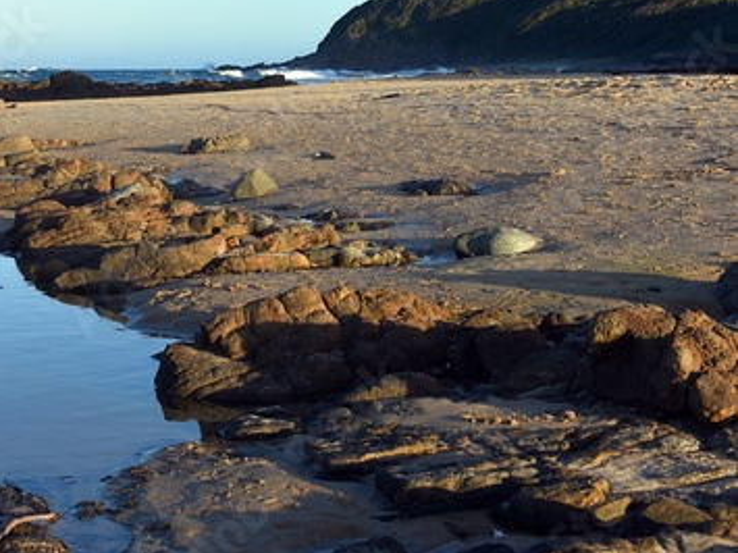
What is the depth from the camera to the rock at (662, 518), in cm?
479.1
